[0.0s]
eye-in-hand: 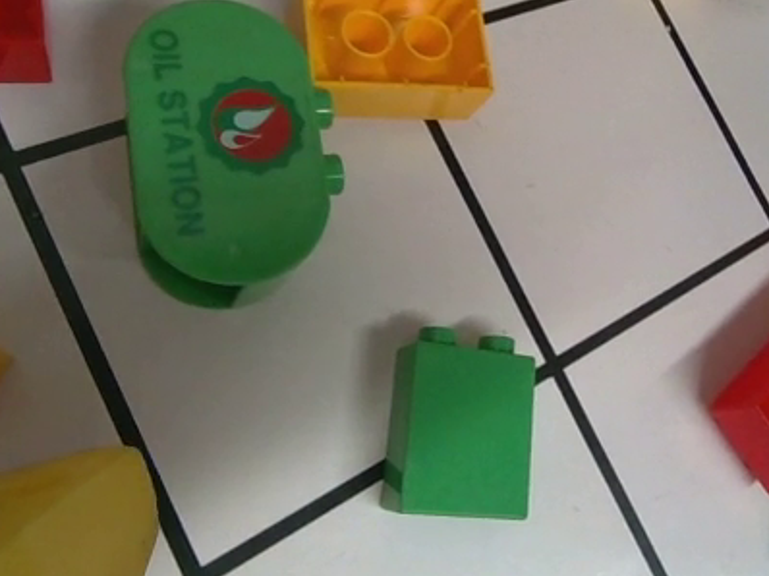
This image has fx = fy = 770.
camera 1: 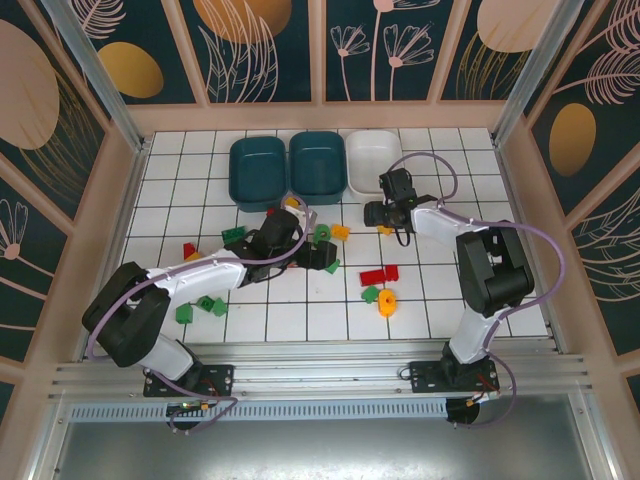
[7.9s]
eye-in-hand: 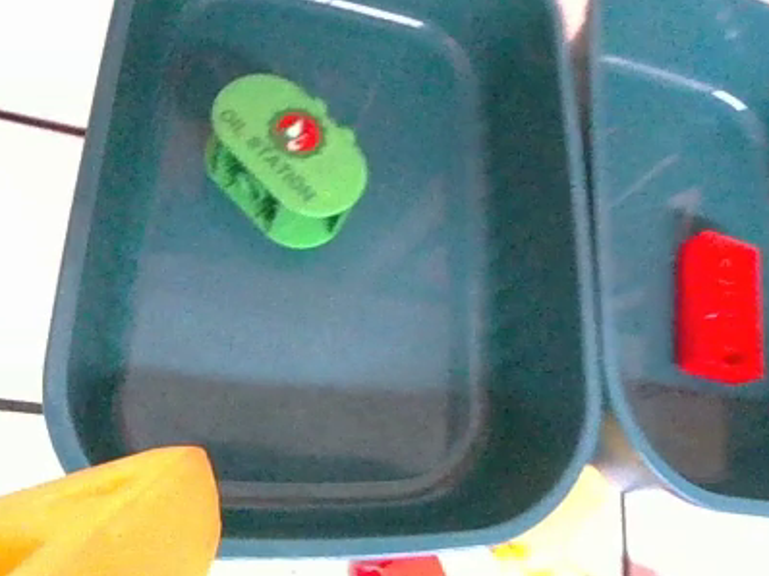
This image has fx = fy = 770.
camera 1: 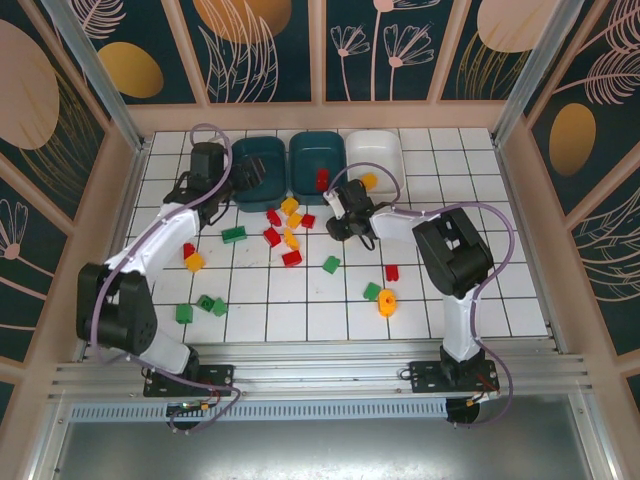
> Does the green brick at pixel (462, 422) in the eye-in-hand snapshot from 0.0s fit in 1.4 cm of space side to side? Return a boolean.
False
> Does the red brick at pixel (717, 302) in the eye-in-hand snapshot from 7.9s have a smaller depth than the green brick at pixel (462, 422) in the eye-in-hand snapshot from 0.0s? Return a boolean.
False
